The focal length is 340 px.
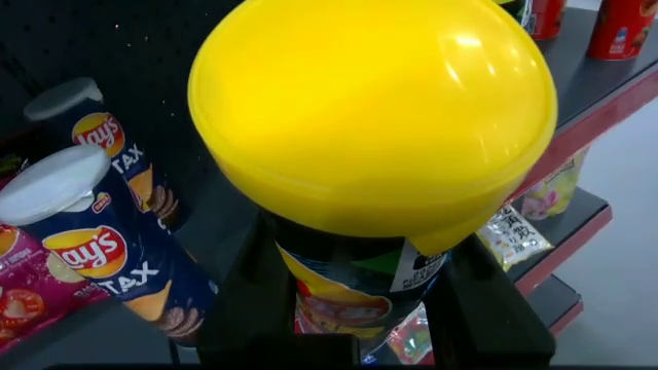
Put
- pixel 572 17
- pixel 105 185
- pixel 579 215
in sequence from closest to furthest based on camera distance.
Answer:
1. pixel 105 185
2. pixel 572 17
3. pixel 579 215

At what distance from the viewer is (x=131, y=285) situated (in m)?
0.225

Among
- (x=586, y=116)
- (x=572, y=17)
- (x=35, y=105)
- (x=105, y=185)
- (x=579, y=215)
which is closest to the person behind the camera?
(x=105, y=185)

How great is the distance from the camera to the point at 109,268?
0.210 metres

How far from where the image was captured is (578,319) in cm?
108.2

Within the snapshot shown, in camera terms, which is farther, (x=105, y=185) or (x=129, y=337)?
(x=129, y=337)

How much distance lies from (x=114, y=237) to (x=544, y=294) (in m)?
1.220

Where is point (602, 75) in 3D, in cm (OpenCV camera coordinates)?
(38.6, -16.2, 47.2)

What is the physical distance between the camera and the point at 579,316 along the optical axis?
3.557ft

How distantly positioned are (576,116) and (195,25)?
497 mm

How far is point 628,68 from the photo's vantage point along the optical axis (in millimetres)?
470

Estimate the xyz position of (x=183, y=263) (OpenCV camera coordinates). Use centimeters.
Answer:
(-11.9, 6.0, 26.4)

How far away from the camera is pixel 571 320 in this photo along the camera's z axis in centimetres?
103.6

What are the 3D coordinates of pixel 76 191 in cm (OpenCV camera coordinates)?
(-14.3, 0.1, 18.4)

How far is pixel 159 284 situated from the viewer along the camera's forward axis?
240mm

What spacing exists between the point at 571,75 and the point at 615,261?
41.10 inches

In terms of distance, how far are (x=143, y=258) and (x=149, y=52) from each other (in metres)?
0.305

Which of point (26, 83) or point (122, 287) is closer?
point (122, 287)

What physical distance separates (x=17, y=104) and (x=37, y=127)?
0.283ft

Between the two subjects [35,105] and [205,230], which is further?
[205,230]

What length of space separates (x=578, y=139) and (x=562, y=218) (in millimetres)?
487

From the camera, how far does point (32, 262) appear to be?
35.3 cm

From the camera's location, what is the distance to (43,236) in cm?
18.7
